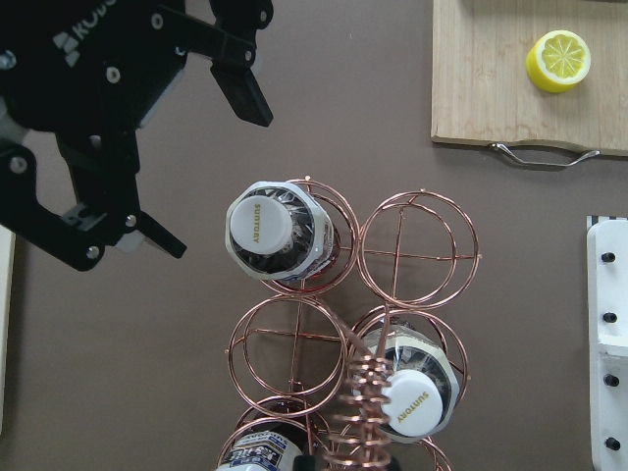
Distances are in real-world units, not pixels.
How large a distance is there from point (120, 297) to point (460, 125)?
0.38 m

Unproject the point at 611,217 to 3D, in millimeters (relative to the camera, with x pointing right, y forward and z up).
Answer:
(315, 482, 22)

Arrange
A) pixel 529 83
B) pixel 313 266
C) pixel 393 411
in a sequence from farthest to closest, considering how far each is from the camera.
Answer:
pixel 529 83
pixel 313 266
pixel 393 411

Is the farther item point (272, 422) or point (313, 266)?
point (272, 422)

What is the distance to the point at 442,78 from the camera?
18.89 inches

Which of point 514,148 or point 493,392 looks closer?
point 493,392

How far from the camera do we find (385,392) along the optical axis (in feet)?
0.86

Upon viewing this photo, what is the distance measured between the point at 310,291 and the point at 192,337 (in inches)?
4.92

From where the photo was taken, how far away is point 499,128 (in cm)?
47.3

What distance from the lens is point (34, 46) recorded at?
0.13 m

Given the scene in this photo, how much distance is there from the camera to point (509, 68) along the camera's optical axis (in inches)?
19.04

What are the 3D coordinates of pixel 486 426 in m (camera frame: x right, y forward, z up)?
(0.169, 0.449, -0.185)

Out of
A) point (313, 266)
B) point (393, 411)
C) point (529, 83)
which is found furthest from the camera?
point (529, 83)

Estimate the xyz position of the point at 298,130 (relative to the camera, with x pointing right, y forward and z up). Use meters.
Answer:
(-0.016, 0.475, 0.112)

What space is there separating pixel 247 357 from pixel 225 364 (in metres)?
0.02

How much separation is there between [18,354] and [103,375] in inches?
3.28

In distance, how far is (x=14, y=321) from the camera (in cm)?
43.7

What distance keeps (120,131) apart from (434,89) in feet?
1.28

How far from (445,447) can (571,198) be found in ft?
0.94

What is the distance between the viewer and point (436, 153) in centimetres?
48.0

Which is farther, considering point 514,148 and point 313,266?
point 514,148

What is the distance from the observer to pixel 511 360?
45.8 cm

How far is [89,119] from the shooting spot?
151mm
